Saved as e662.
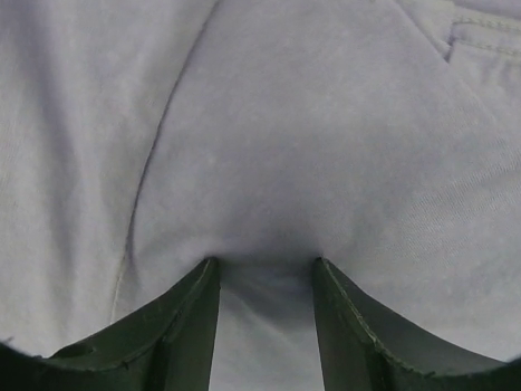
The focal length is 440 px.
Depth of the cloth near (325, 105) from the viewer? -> Somewhere near 136 mm.
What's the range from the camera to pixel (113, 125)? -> I'd estimate 136 mm.
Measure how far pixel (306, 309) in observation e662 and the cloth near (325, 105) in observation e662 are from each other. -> The distance is about 74 mm.
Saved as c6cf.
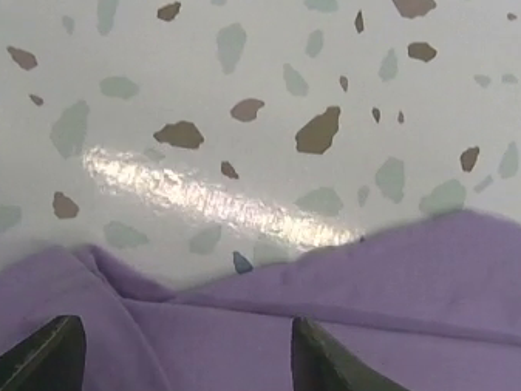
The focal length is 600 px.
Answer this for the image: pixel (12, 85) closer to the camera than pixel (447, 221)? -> Yep.
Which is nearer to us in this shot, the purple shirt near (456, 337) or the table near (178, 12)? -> The table is closer to the camera.
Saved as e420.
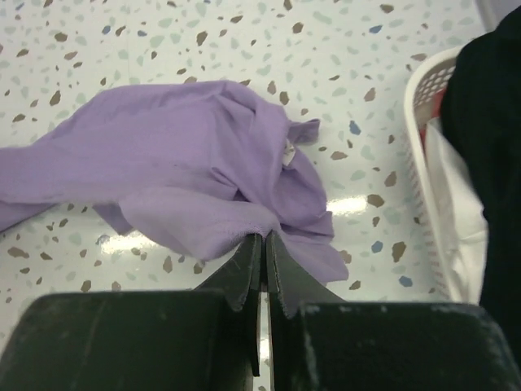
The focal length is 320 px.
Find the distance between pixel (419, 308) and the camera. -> 33 mm from the camera.
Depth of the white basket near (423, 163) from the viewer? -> It's roughly 315 mm from the lens.
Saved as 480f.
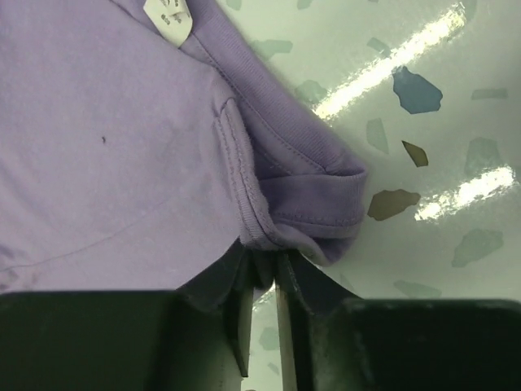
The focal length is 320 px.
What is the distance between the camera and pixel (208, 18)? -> The camera is 134 mm from pixel (208, 18).
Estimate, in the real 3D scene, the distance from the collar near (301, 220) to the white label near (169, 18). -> It's about 102 mm.
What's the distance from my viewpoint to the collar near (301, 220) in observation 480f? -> I'd say 135 mm.
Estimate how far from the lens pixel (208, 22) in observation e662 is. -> I'd estimate 129 mm.
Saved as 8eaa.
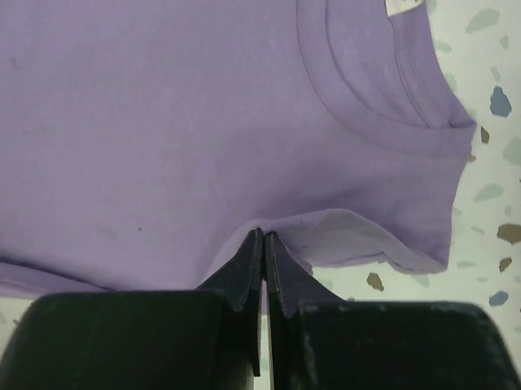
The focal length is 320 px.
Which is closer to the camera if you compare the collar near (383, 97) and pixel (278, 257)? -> Pixel (278, 257) is nearer.
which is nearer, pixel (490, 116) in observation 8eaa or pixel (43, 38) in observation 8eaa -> That's pixel (490, 116) in observation 8eaa.
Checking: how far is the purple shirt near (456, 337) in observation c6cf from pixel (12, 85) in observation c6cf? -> Around 216 mm, point to point.
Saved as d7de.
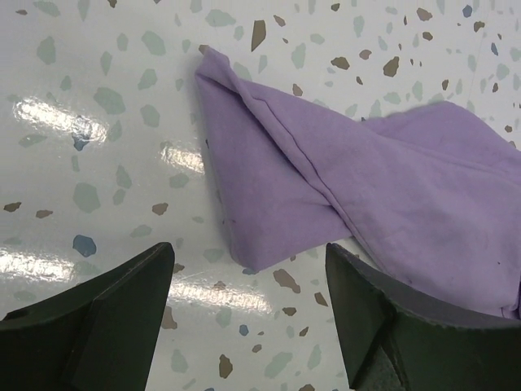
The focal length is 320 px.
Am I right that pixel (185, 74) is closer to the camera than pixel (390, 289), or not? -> Nope.
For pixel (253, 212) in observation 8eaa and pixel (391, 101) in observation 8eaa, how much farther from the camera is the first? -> Estimated 41 mm.
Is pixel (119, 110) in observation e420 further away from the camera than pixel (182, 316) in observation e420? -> Yep.
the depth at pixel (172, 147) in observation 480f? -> Roughly 154 mm from the viewpoint.
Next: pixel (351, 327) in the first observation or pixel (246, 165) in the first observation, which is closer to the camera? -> Pixel (351, 327) in the first observation is closest.
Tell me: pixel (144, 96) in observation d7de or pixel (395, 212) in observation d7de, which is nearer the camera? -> The nearer one is pixel (144, 96) in observation d7de.
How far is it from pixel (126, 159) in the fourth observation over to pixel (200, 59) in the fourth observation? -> Around 65 mm, point to point.
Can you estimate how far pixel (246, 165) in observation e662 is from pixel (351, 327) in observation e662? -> Somewhere around 72 mm.
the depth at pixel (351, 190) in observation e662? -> Depth: 145 mm.
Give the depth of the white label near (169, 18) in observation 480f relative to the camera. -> Its depth is about 135 mm.
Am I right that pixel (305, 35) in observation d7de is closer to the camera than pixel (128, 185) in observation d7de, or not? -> Nope.
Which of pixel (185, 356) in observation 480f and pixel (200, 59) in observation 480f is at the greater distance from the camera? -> Pixel (200, 59) in observation 480f is more distant.
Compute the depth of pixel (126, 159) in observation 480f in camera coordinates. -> Close to 165 mm.
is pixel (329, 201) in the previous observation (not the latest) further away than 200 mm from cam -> Yep.
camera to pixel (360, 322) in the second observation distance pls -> Pixel (360, 322) in the second observation sits about 260 mm away.
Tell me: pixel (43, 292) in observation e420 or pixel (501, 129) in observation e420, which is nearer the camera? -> Pixel (501, 129) in observation e420 is closest.
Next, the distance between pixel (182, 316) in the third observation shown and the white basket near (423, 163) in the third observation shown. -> Best guess: 330 mm.
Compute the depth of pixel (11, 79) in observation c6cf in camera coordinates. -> About 216 mm from the camera.
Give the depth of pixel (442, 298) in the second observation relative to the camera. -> 273 mm from the camera.
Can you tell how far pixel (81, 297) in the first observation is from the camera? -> Pixel (81, 297) in the first observation sits about 158 mm away.
